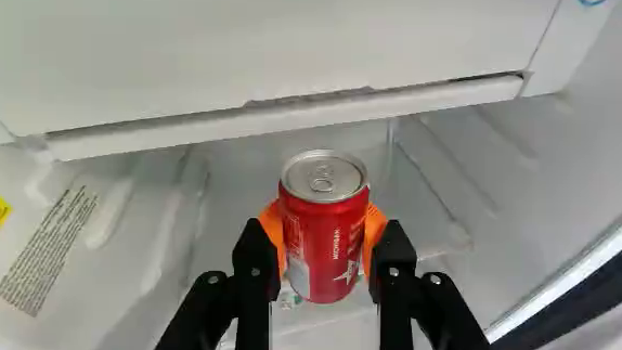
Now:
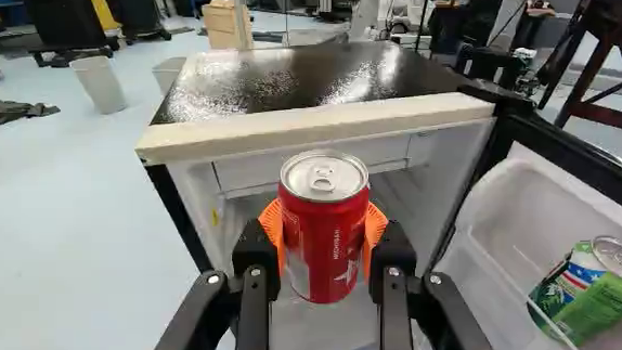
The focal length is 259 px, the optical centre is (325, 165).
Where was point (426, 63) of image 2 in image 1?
out of view
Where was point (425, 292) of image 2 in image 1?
on the gripper
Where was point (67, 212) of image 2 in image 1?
hidden
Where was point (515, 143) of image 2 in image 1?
out of view
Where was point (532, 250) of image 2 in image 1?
out of view
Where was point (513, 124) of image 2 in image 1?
out of view
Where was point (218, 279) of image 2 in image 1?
on the gripper
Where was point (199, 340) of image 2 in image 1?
on the gripper
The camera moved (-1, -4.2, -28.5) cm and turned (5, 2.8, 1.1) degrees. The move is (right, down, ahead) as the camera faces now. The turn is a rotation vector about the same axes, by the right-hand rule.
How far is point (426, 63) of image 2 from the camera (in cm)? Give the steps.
Same point in image 1: out of view, so can't triangulate
Depth ≈ 49.5 cm
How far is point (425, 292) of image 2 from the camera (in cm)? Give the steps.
Same point in image 1: it moves with the camera, so can't triangulate
Depth ≈ 12.1 cm
